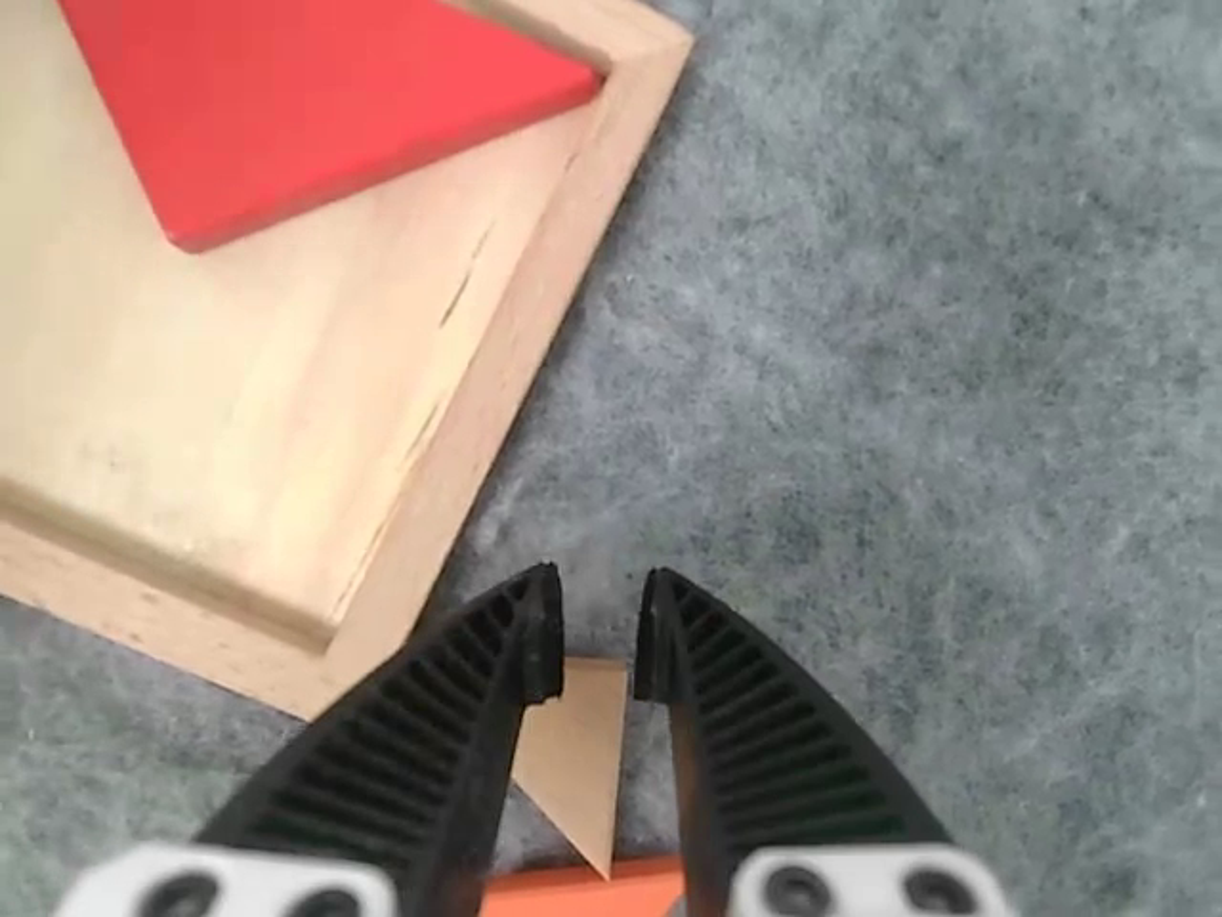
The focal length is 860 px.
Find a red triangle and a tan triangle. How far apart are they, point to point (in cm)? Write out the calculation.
Red triangle: at (256, 109), depth ≈ 12.9 cm
Tan triangle: at (569, 744), depth ≈ 14.1 cm
Difference in the image plane ≈ 10.9 cm
Depth difference = 14.1 - 12.9 = 1.2 cm
Total distance = √(difference in the image plane² + depth difference²) = √(10.9² + 1.2²) = 11.0 cm
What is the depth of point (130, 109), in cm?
12.6
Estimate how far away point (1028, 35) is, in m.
0.15
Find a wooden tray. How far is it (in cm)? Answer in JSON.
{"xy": [252, 430], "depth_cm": 13.8}
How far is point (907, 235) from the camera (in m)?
0.15
